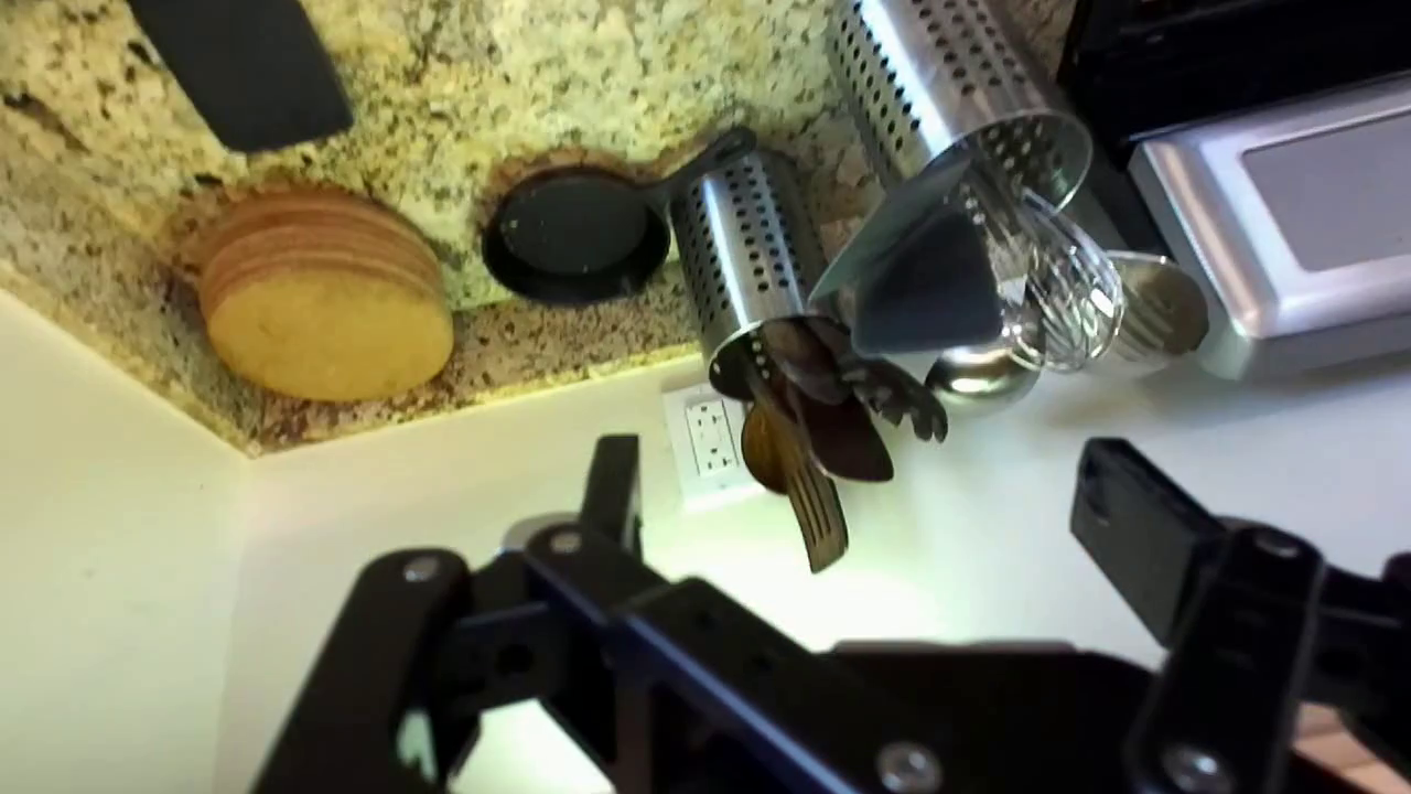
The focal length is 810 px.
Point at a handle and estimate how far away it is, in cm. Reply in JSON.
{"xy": [736, 141], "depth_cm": 63.9}
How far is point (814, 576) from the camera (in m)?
0.607
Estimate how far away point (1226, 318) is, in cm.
52.2
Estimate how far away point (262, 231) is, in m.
0.596
